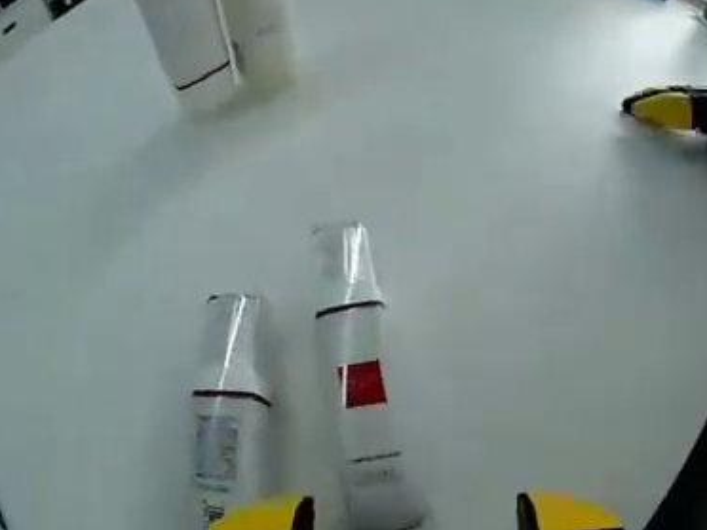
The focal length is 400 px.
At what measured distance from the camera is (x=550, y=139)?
0.749 ft

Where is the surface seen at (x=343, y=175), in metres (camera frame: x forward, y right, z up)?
(0.218, -0.006, 0.049)

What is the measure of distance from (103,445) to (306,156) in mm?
188

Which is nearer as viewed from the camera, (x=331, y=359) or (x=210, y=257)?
(x=331, y=359)

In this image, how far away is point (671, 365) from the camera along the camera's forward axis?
148mm

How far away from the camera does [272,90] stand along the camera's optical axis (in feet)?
0.879

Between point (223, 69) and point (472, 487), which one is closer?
point (472, 487)

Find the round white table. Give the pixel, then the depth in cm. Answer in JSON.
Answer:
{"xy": [544, 249], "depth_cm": 18.6}

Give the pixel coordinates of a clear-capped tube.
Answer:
(227, 403)

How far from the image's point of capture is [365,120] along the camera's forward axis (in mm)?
241

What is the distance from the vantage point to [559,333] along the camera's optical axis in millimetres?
163

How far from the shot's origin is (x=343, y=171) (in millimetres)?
219

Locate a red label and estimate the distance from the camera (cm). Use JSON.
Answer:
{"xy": [358, 384], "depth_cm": 13.4}

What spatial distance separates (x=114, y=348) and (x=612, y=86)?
0.401 m

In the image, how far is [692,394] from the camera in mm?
139

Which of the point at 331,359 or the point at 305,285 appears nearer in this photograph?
the point at 331,359

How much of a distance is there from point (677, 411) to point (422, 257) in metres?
0.149

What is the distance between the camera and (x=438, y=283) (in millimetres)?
180

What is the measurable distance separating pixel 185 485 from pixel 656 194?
0.309 m

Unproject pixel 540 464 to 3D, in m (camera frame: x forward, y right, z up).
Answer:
(0.135, 0.074, -0.080)
